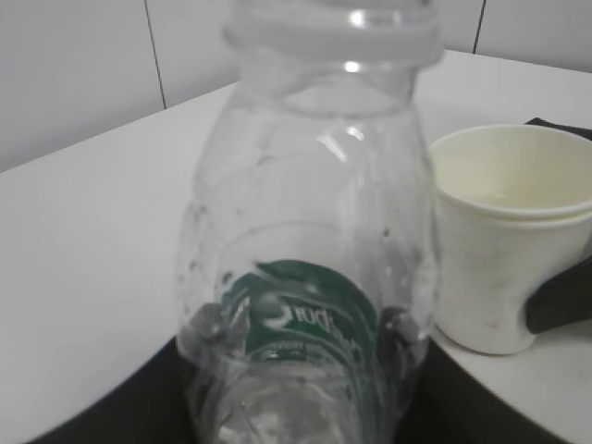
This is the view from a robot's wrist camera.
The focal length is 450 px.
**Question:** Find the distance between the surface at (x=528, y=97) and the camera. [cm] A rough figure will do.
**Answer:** 49 centimeters

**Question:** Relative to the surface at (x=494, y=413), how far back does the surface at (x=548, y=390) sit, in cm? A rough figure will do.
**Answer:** 11 centimeters

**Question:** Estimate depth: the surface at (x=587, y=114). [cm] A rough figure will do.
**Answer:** 44 centimeters

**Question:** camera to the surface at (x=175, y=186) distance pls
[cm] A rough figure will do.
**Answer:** 34 centimeters

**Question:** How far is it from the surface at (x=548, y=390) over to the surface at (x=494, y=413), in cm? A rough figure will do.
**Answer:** 14 centimeters

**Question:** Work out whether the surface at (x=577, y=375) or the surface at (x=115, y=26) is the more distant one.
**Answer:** The surface at (x=115, y=26)

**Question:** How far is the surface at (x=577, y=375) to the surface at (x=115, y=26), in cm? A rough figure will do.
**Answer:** 43 centimeters

